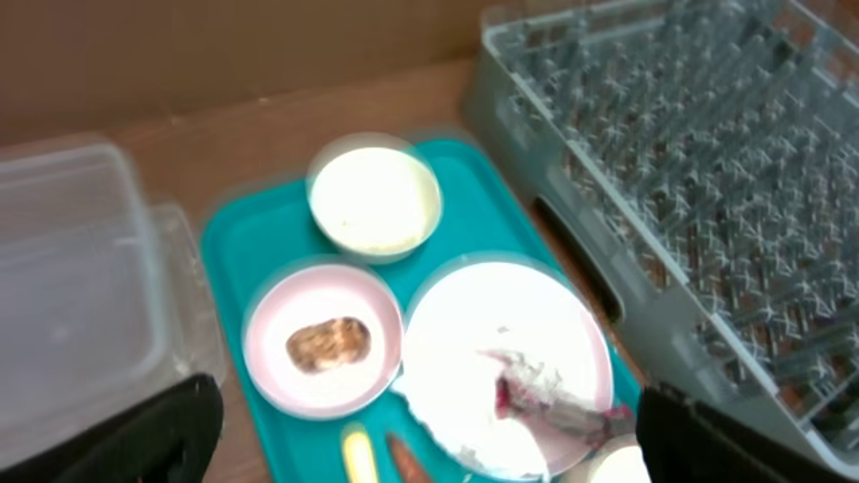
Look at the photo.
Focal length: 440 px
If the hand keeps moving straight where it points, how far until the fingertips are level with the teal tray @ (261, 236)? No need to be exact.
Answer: 12 inches from the fingertips.
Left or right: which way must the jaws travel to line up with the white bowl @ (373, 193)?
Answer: Left, no doubt.
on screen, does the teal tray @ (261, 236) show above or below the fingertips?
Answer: In the image, the teal tray @ (261, 236) is above the fingertips.
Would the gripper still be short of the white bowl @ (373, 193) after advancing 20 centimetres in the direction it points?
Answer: yes
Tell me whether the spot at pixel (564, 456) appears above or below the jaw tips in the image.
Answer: In the image, the spot at pixel (564, 456) is below the jaw tips.
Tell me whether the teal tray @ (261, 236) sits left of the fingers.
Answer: yes
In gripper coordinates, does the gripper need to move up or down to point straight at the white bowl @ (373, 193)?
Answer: You'd move down.
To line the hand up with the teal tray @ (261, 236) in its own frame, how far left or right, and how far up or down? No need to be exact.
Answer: Go 6 inches left and 4 inches down.
